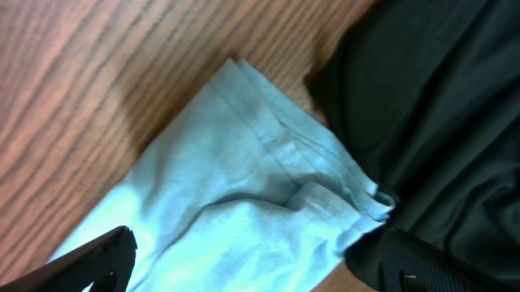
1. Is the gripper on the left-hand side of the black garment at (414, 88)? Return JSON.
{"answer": true}
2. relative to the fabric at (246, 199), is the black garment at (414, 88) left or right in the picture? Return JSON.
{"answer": "right"}
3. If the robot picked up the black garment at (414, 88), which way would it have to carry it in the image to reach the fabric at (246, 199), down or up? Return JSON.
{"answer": "down"}
